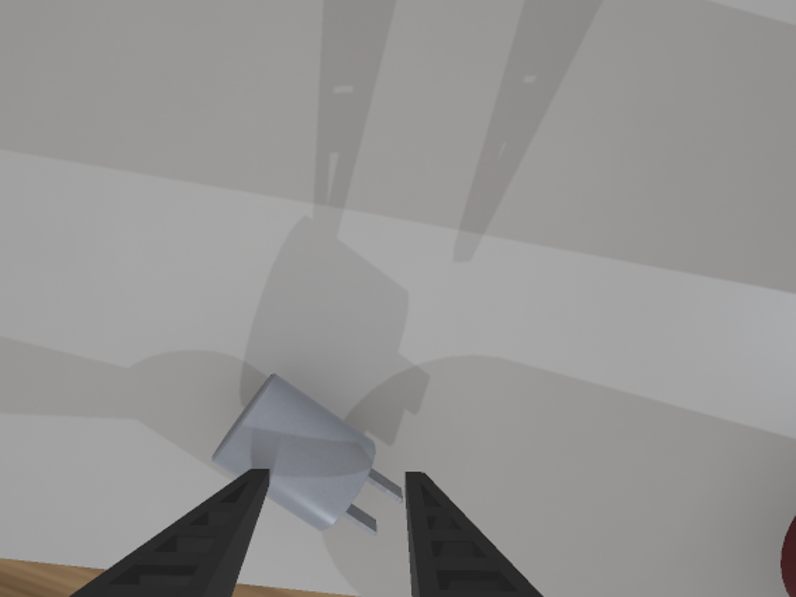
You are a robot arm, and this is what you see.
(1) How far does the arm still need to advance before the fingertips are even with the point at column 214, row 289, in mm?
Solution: 28 millimeters.
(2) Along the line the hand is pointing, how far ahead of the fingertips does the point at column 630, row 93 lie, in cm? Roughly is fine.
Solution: 3 centimeters.
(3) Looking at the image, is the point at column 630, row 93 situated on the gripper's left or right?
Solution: Right.
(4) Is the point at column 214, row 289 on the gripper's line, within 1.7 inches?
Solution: No.
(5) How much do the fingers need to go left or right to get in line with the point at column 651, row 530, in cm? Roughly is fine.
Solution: Right 10 centimeters.
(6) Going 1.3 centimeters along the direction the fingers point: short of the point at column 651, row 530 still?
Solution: Yes.
